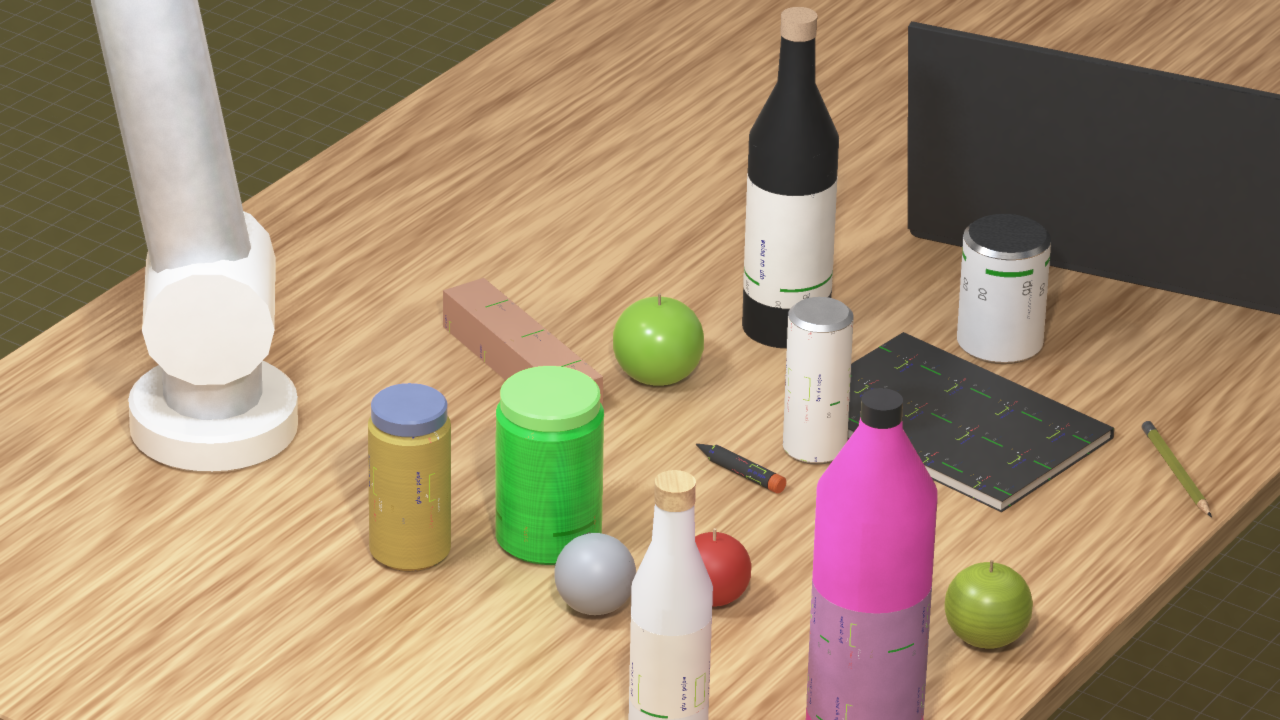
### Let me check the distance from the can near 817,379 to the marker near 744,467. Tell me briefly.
Best guess: 0.09m.

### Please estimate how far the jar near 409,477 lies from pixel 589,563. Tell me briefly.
0.16m

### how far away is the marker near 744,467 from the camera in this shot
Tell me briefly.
Roughly 3.85m from the viewpoint.

